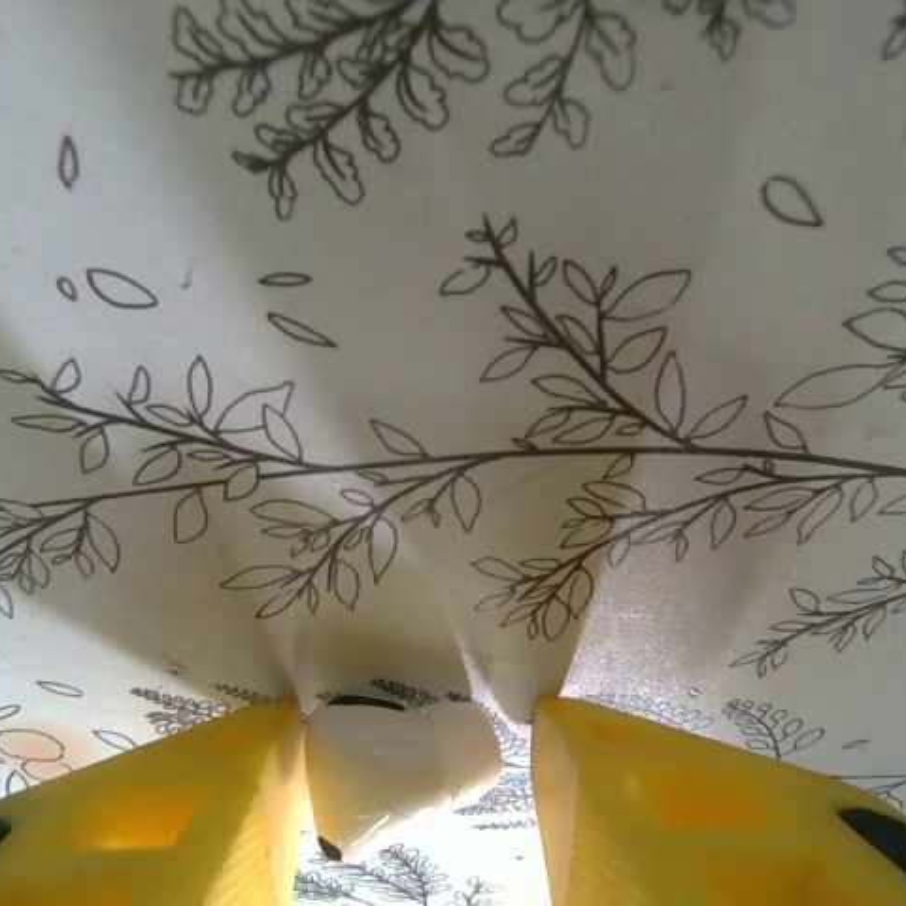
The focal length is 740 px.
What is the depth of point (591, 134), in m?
0.050
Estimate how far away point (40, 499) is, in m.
0.070
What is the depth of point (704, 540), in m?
0.073
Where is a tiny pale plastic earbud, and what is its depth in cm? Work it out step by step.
Location: (389, 763)
Edge pixels: (309, 784), (497, 743)
Apparent size = √((497 - 309)² + (784 - 743)²) = 192 px
True size ≈ 2.3 cm
Distance from the camera = focal length · true size / apparent size = 740 · 2.3 / 192 = 8.9 cm
